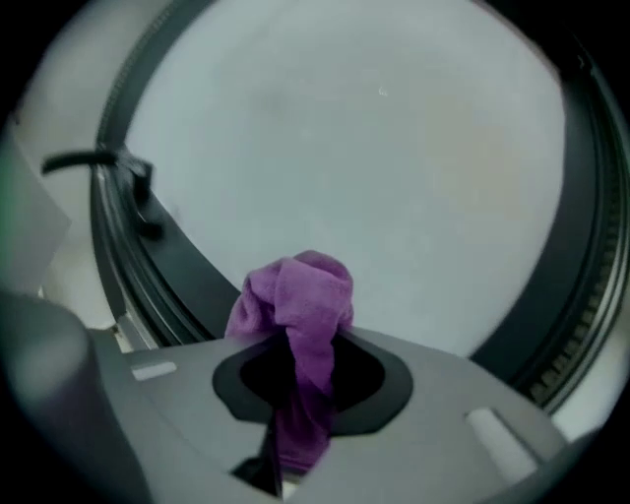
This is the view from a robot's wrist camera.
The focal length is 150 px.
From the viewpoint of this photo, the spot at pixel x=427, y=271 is 14.2 cm away.
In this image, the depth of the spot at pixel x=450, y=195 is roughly 11.8 cm.
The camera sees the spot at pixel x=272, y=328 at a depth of 8.8 cm.
